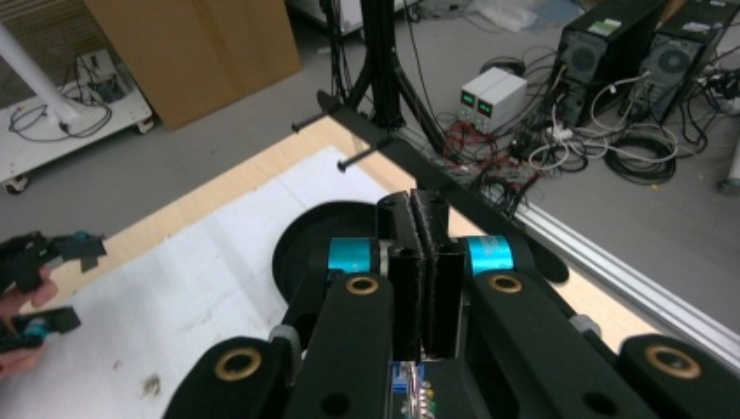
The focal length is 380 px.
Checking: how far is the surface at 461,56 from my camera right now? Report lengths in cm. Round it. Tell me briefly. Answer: Maybe 197 cm.
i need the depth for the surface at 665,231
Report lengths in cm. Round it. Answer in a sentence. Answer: Its depth is about 116 cm.
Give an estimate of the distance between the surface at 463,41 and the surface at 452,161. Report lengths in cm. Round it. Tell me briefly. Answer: Looks like 99 cm.
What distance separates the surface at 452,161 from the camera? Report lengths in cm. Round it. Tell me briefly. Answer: 145 cm.
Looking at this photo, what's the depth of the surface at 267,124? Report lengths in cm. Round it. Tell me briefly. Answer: 176 cm.
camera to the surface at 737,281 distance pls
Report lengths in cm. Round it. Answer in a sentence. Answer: It's about 103 cm away.
